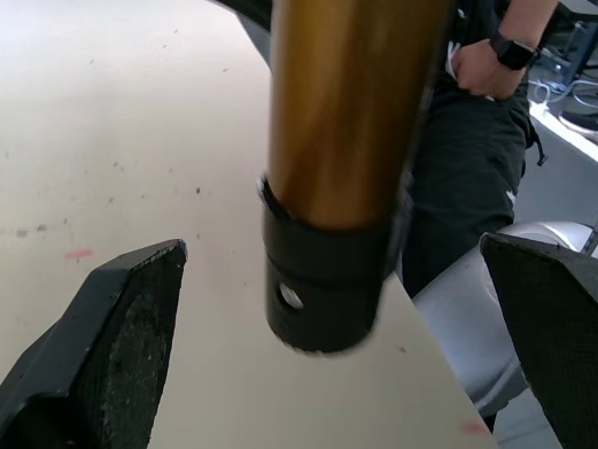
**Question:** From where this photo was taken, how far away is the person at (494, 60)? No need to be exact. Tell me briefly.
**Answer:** About 690 millimeters.

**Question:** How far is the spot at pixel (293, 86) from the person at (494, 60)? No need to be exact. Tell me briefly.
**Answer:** It's about 726 millimeters.

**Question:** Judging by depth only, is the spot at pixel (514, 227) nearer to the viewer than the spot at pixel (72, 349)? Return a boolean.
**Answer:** False

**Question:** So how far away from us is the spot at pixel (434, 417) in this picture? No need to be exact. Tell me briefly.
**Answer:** About 146 millimeters from the camera.

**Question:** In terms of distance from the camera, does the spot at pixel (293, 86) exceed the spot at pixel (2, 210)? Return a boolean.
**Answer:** False

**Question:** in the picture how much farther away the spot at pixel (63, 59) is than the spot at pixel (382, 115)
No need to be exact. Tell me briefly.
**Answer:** The spot at pixel (63, 59) is farther by 258 millimeters.

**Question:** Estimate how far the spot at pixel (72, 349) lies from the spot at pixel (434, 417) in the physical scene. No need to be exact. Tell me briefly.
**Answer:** About 121 millimeters apart.

